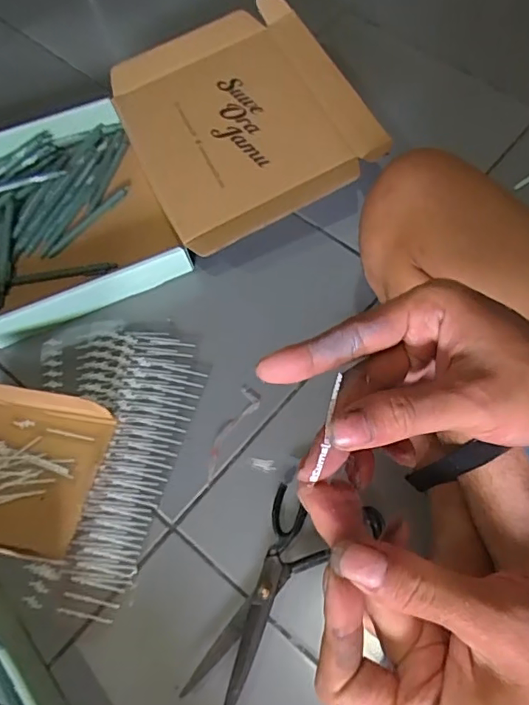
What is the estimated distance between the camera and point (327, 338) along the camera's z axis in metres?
0.223

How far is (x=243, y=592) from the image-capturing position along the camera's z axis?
545 millimetres

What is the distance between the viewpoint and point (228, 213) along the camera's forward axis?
0.680 metres

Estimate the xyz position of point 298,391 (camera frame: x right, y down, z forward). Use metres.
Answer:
(0.048, 0.045, 0.622)

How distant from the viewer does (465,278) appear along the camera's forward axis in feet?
1.360

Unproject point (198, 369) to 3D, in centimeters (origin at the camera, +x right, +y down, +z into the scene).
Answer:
(-7.1, 2.0, 66.3)

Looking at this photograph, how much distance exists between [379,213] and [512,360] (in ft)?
0.894

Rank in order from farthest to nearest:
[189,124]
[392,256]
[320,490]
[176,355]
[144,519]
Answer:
[189,124] → [176,355] → [144,519] → [392,256] → [320,490]

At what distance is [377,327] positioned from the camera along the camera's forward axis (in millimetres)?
222

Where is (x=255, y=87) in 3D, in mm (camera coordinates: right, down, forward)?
(-3, -369, 728)

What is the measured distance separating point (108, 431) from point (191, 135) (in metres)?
0.415

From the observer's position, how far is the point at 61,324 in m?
0.721

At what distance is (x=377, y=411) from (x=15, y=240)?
69.7 centimetres

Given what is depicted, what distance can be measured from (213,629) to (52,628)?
6.24 inches

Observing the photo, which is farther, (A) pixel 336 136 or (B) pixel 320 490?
(A) pixel 336 136

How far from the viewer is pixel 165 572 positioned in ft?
1.893

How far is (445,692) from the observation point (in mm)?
178

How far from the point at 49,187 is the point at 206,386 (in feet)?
1.211

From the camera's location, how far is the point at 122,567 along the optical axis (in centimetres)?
58.5

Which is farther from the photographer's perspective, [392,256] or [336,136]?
[336,136]

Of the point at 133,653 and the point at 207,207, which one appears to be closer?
the point at 133,653

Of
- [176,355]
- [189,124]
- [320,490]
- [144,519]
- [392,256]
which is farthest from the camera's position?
[189,124]
